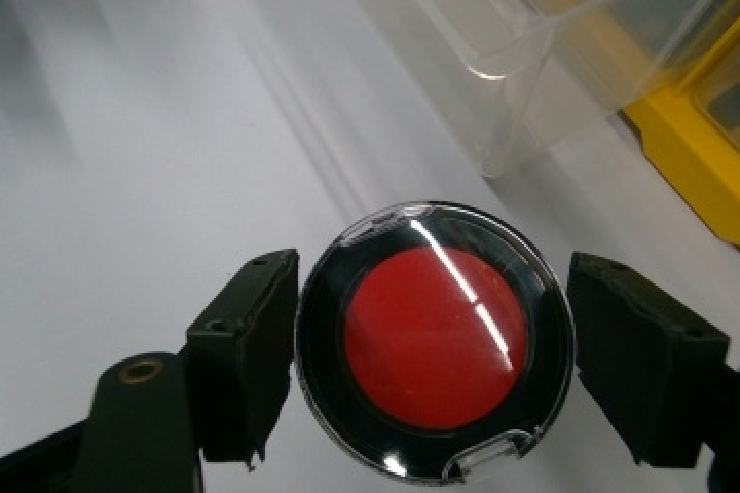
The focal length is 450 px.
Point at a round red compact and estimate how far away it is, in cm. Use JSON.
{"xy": [436, 339], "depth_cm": 8.2}
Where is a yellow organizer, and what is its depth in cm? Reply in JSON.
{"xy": [712, 194], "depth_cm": 17.9}
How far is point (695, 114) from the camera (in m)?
0.181
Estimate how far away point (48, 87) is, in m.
0.221
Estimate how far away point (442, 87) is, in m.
0.215
